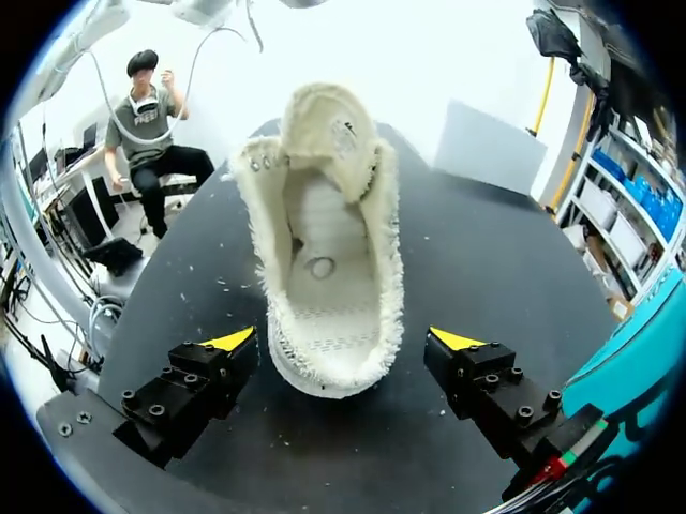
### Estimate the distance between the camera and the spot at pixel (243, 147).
0.118 metres

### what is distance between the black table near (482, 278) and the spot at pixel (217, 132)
1.790 metres

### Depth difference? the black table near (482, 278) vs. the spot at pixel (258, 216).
0.084 metres

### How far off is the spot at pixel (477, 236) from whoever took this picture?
0.248 metres

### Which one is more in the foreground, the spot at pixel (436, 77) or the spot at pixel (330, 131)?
the spot at pixel (330, 131)

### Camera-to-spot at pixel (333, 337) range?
0.130 metres

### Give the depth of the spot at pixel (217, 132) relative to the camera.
1.293 metres

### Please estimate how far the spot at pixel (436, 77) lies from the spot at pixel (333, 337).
1.654 metres

